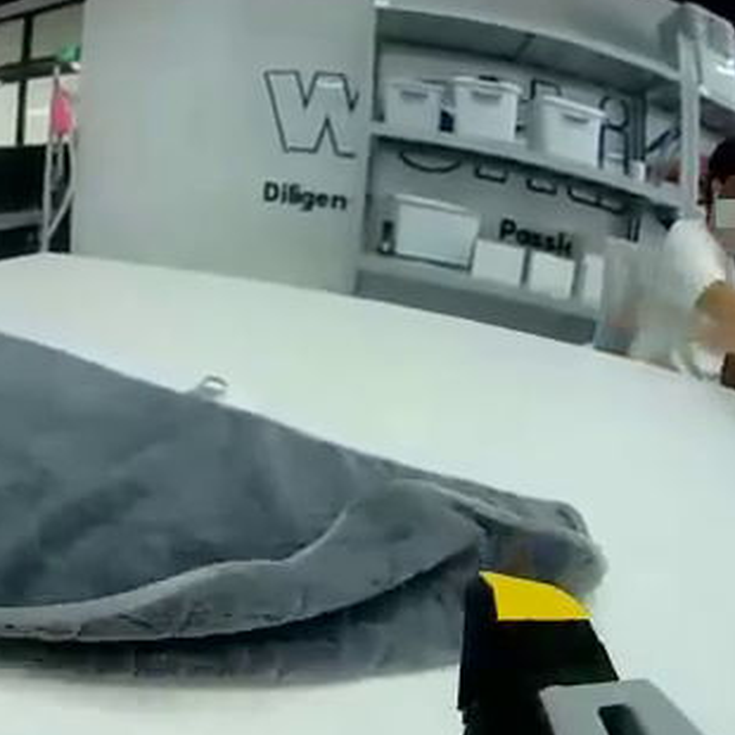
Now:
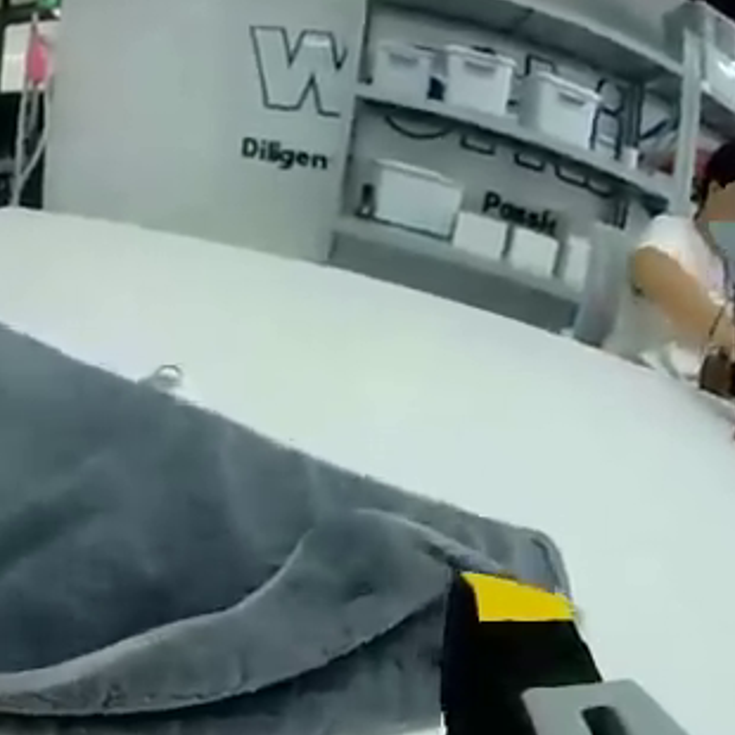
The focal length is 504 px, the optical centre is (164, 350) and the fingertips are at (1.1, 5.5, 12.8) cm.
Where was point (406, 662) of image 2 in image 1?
[446, 598]
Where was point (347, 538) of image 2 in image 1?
[386, 502]
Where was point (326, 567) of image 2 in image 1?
[369, 525]
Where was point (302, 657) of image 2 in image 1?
[354, 591]
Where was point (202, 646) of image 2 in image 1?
[267, 578]
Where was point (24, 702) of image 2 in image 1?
[110, 628]
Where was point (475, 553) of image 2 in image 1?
[502, 511]
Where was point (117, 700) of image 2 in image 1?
[197, 618]
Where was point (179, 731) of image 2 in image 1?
[248, 658]
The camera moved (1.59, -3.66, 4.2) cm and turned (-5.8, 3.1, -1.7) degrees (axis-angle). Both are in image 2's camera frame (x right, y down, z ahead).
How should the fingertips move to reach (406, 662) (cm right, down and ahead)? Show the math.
Match in image 1: (446, 598)
Lens distortion: too large to triangulate
Depth by eye ≈ 19.1 cm
Right of the camera ≈ 11.9 cm
Down from the camera ≈ 15.4 cm
Offset = (right, down, depth) - fingertips = (11.9, 15.4, 19.1) - (1.1, 5.5, 12.8) = (10.8, 9.9, 6.3) cm
Between the fingers? no
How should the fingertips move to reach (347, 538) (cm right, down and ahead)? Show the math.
Match in image 1: (386, 502)
Lens distortion: large, but it mostly cancels out here
Corrected for the turn = (386, 502) rotated by (5.8, -3.1, 1.7) degrees = (345, 451)
Disparity in y = 451 - 538 = -87 px
Pixels from centre = 451 - 350 = 101 px
Depth = (focal length · move down - pixels from centre · move ahead) / disparity = (504 · (-3.66) - 101 · 4.2) / (-87) = (-1844.64 - 424.2) / (-87) = -2268.84 / (-87) = 26.1 cm
Right of the camera ≈ 10.5 cm
Down from the camera ≈ 10.8 cm
Offset = (right, down, depth) - fingertips = (10.5, 10.8, 26.1) - (1.1, 5.5, 12.8) = (9.4, 5.3, 13.3) cm
Between the fingers? no
